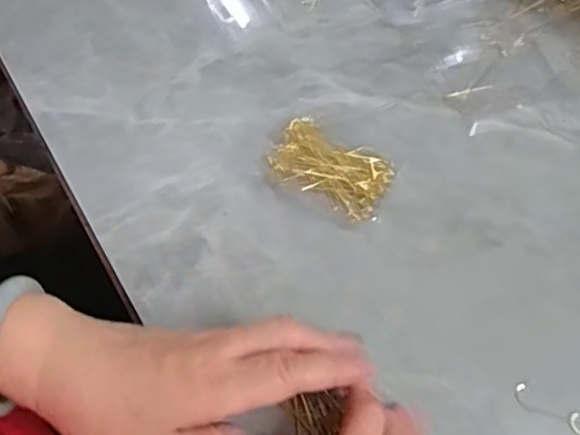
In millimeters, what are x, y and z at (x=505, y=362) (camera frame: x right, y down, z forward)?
(113, 77, 365)

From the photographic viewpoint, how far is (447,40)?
0.441m

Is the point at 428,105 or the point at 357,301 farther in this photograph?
the point at 428,105

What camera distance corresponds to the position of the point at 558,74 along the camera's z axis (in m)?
0.442

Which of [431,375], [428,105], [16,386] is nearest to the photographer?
[16,386]

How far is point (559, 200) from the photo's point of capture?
40.3 cm

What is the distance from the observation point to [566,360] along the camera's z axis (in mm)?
369

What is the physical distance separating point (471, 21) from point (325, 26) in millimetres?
100

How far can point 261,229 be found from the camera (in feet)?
1.227

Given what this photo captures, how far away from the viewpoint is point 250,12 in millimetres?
435

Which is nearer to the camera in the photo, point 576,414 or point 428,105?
point 576,414

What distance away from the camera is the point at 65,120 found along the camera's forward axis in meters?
0.391

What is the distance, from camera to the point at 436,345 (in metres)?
0.360

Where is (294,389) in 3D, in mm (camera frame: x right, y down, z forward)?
(0, 75, 285)

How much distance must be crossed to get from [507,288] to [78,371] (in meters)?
0.242

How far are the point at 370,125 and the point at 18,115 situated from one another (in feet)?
1.768

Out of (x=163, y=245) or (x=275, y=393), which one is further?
(x=163, y=245)

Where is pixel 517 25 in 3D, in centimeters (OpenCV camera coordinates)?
(15.3, -13.4, 45.1)

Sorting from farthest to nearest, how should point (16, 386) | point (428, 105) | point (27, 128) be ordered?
point (27, 128)
point (428, 105)
point (16, 386)

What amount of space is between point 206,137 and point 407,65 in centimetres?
14.5

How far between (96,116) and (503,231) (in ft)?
0.853

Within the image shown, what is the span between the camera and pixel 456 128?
1.366 ft

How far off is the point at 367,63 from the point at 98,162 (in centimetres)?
19.2
